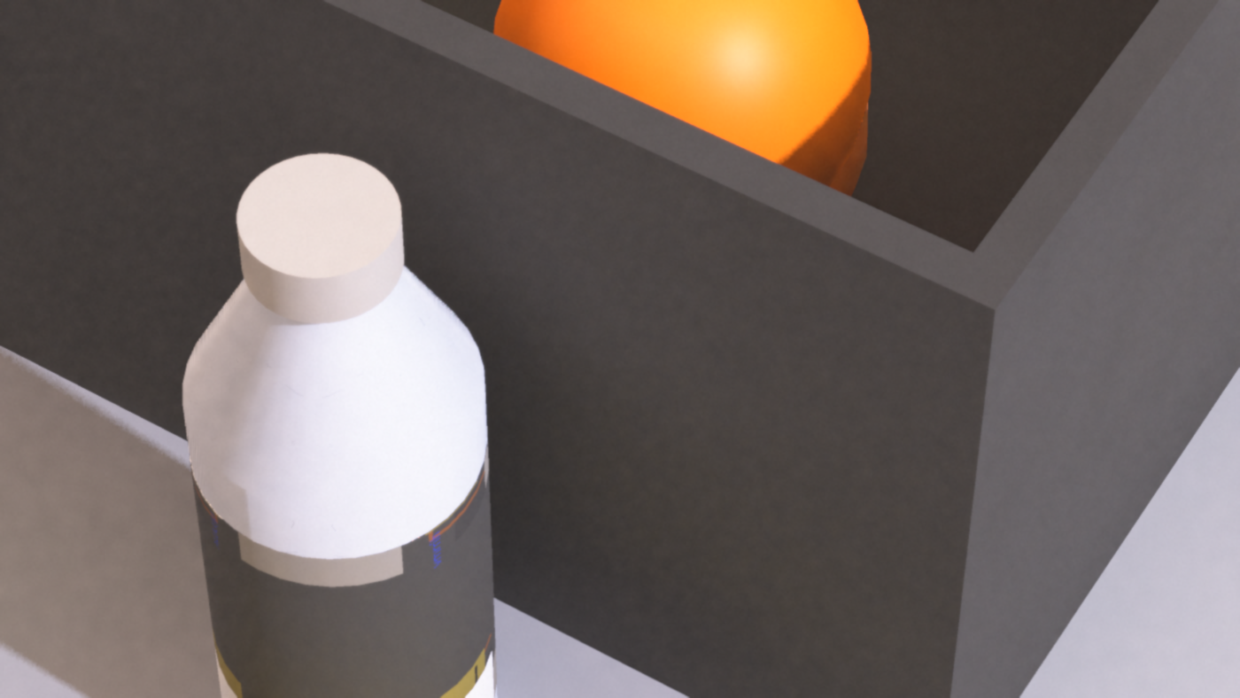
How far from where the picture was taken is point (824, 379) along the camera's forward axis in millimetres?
762

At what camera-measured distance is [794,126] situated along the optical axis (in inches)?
32.03

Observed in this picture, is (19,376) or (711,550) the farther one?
(19,376)

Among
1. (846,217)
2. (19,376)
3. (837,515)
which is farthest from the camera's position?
(19,376)

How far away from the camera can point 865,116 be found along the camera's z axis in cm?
91.1

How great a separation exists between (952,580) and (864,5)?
24.7 cm

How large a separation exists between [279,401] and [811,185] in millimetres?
107

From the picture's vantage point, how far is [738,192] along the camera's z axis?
0.736 meters

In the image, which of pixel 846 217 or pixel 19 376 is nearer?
pixel 846 217

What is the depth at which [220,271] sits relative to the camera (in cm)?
85.5

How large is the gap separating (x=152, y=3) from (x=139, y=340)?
0.118m

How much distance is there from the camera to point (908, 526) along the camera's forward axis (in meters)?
0.781

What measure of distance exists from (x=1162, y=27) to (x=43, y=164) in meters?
0.248

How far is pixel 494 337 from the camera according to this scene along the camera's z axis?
815mm

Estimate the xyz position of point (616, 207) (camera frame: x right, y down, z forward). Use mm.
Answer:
(-1, -27, 760)

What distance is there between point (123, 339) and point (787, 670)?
17.0 cm

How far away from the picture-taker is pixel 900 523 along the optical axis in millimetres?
781

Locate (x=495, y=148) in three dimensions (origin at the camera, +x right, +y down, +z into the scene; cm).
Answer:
(-2.4, -3.8, 76.9)

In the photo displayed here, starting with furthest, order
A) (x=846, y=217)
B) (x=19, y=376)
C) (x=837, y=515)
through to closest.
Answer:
(x=19, y=376) > (x=837, y=515) > (x=846, y=217)

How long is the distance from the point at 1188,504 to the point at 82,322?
0.821 feet

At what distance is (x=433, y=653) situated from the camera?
2.649 ft

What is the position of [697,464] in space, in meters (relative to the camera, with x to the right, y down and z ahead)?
(0.015, 0.023, 0.806)
